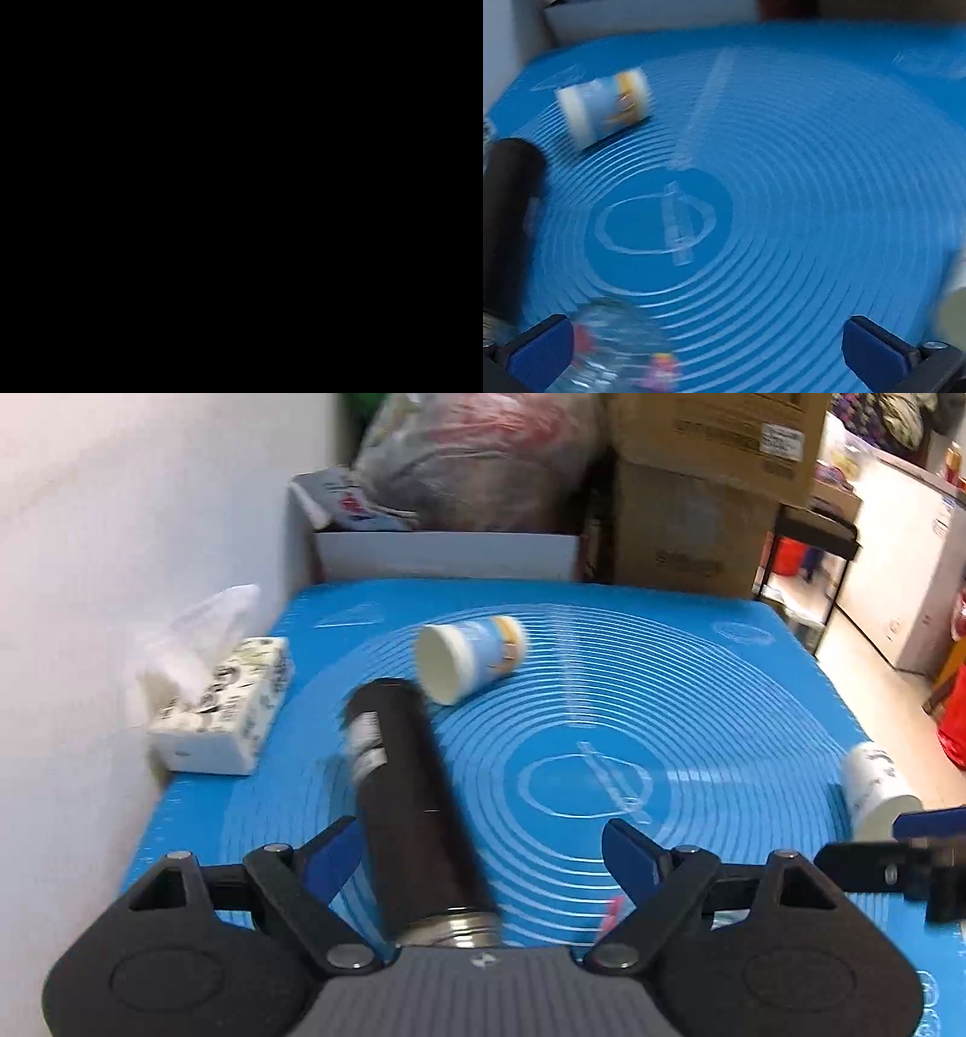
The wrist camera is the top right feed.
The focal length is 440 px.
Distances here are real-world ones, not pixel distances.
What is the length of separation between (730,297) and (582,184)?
0.200 m

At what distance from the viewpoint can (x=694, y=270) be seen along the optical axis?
1.031 ft

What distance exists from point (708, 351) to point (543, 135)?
1.129ft

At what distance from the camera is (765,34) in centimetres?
53.8

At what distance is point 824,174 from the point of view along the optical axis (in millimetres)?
354

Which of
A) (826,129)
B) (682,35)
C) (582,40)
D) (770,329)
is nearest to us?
(770,329)

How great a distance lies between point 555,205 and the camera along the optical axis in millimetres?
396

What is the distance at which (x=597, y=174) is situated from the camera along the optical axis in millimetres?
413

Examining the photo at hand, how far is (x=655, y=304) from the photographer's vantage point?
11.88 inches

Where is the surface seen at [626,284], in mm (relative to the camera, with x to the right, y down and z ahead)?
(-74, 66, 319)

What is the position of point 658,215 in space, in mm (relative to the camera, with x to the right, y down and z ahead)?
(-54, 15, 359)

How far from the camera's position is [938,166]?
0.335m

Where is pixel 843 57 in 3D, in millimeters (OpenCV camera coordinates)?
(135, -159, 469)

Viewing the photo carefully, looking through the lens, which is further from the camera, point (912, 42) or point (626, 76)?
point (912, 42)

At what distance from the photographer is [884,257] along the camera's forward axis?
289mm

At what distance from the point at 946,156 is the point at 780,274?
0.181m

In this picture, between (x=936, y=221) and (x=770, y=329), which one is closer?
(x=770, y=329)

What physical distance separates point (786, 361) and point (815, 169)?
16.6 cm

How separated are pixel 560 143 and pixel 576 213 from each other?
123 mm

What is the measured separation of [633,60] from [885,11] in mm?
356

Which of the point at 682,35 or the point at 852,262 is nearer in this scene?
the point at 852,262

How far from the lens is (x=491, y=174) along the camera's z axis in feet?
1.117

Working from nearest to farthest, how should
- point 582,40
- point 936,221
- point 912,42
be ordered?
point 936,221
point 912,42
point 582,40
